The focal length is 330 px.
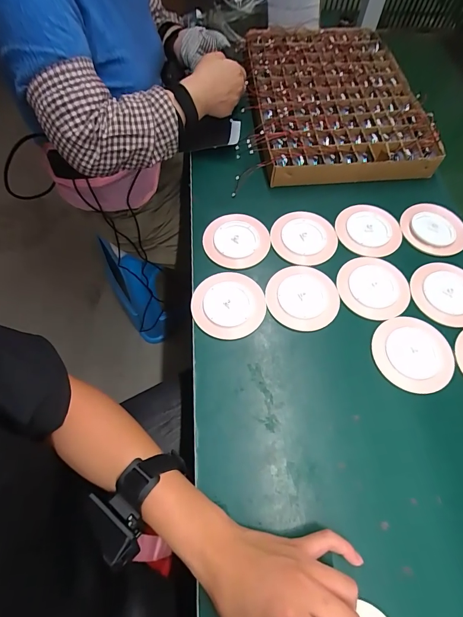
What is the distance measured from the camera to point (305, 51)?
27.22 inches

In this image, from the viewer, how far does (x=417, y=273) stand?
485 mm

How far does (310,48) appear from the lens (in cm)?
69.8

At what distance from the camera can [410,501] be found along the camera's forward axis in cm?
35.7

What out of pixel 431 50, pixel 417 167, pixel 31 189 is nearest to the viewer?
pixel 417 167

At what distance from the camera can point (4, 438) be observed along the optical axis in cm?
25.8

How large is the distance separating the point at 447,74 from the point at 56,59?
117.2cm

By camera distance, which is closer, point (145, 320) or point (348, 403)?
point (348, 403)

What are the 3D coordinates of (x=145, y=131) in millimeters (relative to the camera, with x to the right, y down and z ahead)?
(-124, -255, 477)

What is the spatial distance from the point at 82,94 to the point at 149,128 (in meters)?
0.091

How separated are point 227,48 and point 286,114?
0.175 meters

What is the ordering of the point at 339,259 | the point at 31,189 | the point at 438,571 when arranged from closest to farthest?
1. the point at 438,571
2. the point at 339,259
3. the point at 31,189

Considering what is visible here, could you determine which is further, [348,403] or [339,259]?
[339,259]

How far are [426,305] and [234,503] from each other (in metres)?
0.362

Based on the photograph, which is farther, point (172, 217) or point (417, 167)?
point (172, 217)

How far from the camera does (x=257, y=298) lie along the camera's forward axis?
18.30 inches

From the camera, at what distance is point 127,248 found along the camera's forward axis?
2.619ft

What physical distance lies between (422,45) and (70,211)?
1.338 metres

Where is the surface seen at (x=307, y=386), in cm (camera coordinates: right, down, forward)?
(9.5, 9.8, 41.4)

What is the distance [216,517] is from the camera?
322 mm

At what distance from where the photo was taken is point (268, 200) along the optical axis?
0.573 meters

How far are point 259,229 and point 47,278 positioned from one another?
1103 millimetres

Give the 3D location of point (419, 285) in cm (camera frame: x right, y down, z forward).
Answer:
(27.0, -3.4, 47.6)
